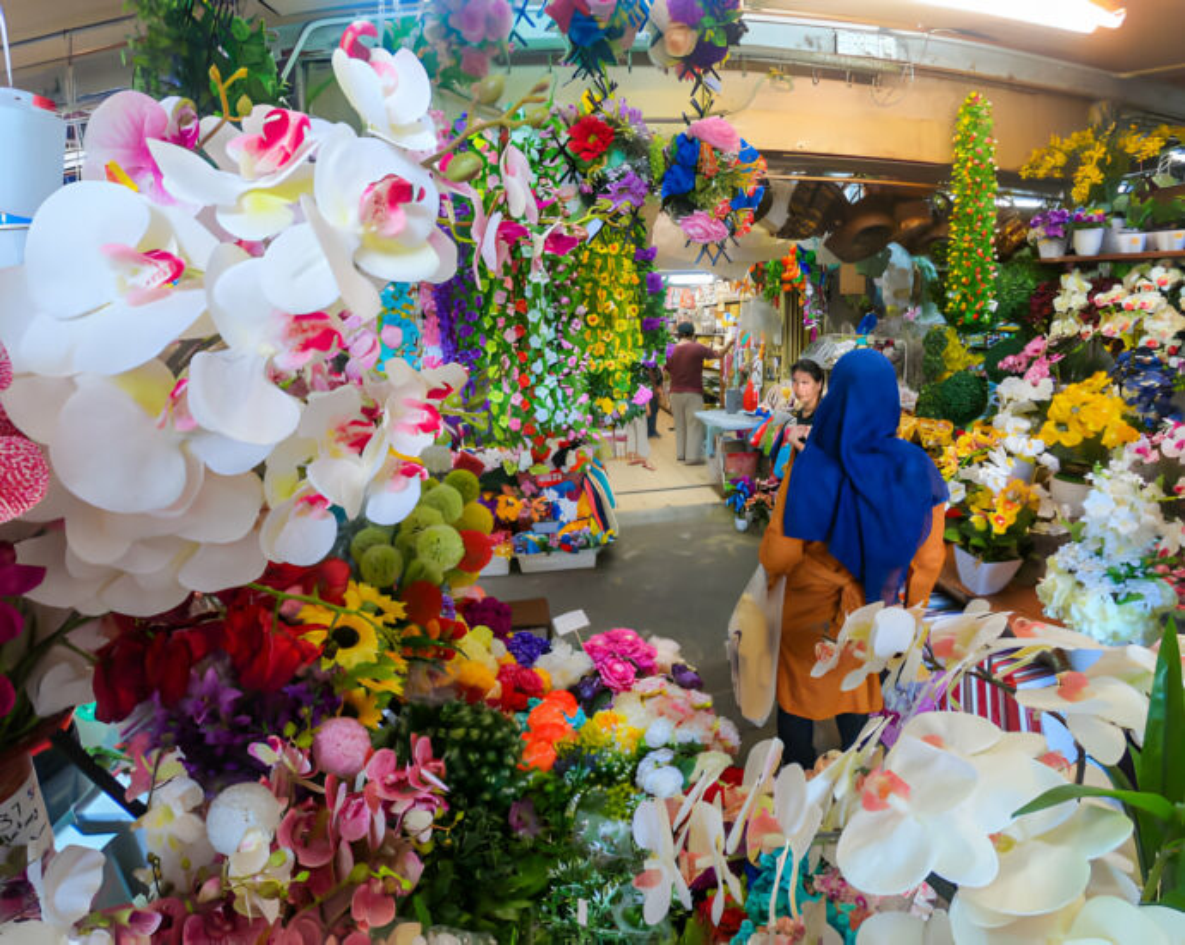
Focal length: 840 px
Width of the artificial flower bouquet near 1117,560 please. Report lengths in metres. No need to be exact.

Something like 0.3 m.

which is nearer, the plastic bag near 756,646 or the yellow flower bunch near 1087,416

The nearer one is the plastic bag.

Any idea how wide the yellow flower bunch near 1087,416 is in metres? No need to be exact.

About 0.3 m, judging by the image.

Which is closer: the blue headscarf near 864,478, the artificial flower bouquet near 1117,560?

That would be the blue headscarf.

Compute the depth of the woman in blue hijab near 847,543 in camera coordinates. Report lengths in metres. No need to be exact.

Its depth is about 2.0 m.

